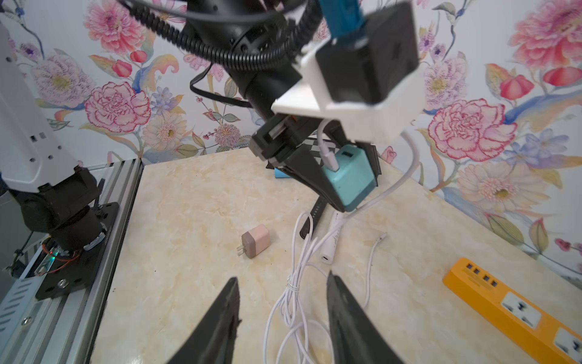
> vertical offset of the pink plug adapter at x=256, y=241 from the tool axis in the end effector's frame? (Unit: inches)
6.6 in down
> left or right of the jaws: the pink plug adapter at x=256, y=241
left
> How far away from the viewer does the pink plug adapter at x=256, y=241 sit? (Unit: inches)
14.0 in
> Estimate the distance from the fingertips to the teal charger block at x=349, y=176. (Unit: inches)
4.0 in
